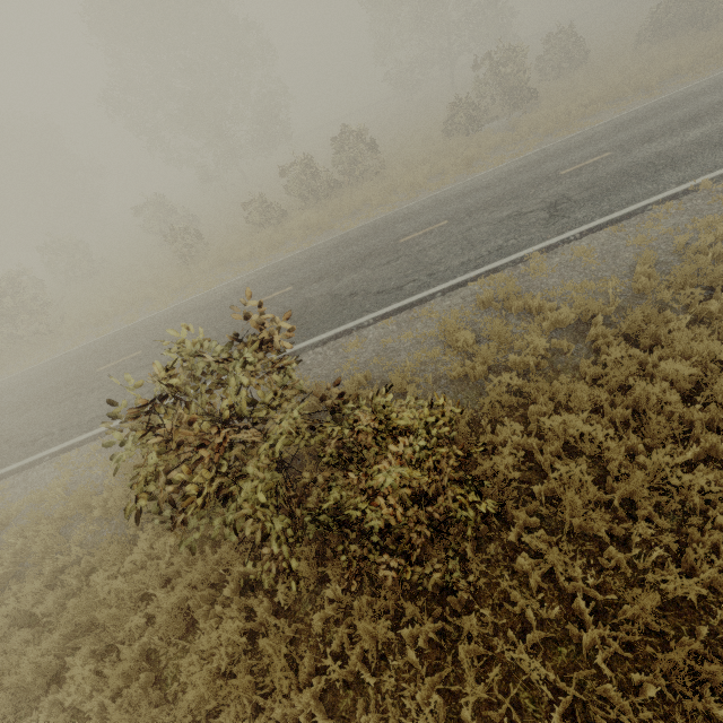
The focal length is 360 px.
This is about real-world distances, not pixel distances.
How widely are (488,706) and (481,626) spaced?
2.33ft

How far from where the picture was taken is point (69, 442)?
33.2ft

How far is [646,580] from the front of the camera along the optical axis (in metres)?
4.03

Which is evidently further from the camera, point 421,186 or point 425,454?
point 421,186

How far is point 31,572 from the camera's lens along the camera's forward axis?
7.16 metres

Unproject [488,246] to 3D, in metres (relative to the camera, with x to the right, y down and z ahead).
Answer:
(3.63, -3.27, 10.32)

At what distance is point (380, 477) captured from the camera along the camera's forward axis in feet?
11.8

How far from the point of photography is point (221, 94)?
29.2m

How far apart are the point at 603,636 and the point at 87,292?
1137 inches

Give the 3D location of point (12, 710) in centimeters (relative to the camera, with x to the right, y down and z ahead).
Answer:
(-499, 499, 517)

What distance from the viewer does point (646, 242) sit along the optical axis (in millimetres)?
8352

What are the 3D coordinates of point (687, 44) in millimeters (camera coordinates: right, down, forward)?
(17735, -17244, 19672)

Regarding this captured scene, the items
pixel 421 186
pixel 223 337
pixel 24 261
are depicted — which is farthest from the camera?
pixel 24 261

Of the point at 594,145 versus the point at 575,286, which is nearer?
the point at 575,286

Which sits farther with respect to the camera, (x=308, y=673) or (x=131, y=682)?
(x=131, y=682)

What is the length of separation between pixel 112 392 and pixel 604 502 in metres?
12.9

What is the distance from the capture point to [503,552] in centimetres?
488

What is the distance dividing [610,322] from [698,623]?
496 cm

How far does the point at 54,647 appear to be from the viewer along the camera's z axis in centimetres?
571

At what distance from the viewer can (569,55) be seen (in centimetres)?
2325

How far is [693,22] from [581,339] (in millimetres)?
29095

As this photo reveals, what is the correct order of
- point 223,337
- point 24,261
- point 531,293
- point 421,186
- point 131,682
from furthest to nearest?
point 24,261
point 421,186
point 223,337
point 531,293
point 131,682
